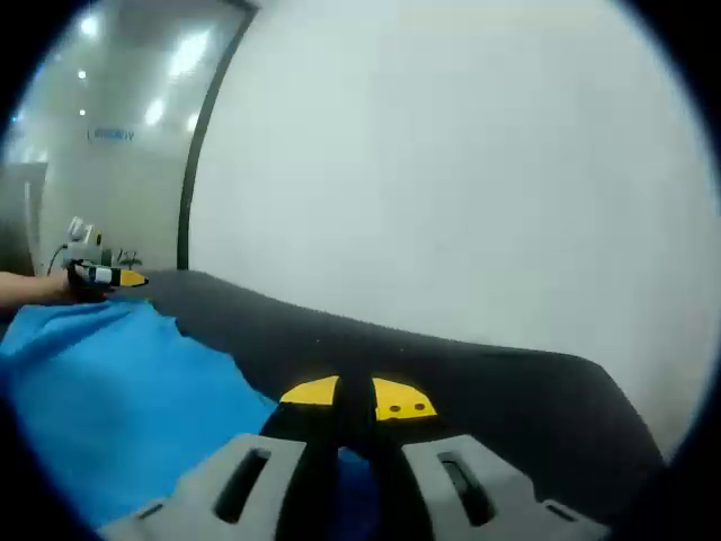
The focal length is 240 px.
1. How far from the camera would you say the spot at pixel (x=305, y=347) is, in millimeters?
267 mm
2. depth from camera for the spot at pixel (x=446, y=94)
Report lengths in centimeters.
28.8 cm
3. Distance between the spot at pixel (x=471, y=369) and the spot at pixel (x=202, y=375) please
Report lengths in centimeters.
26.8 cm
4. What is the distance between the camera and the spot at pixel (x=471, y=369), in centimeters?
22.1 cm
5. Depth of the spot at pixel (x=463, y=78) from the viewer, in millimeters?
266 mm
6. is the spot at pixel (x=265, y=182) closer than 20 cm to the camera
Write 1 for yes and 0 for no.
0
